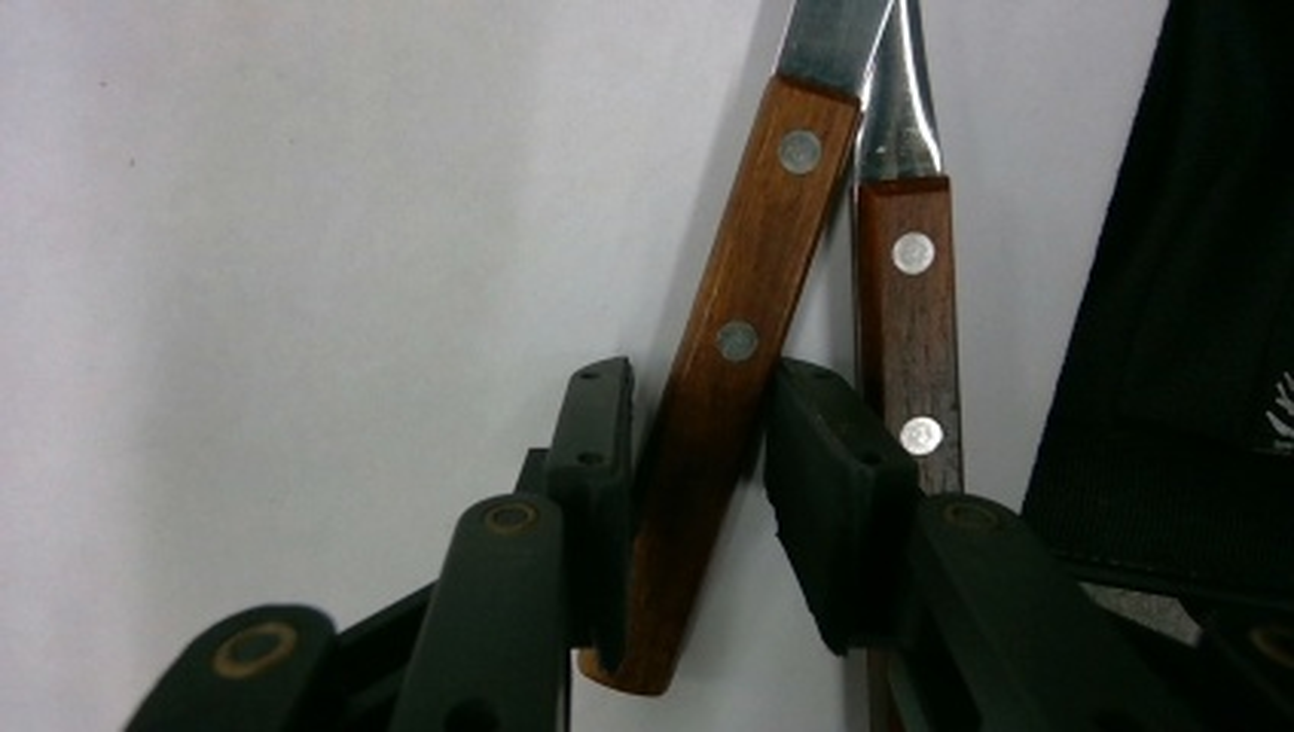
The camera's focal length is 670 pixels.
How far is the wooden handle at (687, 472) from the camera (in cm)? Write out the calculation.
Physical span ≈ 9.4 cm
Endpoints: (615, 688), (817, 89)
Span in pixels = √((817 − 615)² + (688 − 89)²) = 632 px
Distance from the camera = focal length × physical span ÷ span in pixels = 670 × 9.4 ÷ 632 = 10.0 cm
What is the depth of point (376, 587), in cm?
11.8
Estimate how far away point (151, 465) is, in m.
0.117
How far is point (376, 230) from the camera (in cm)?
10.8
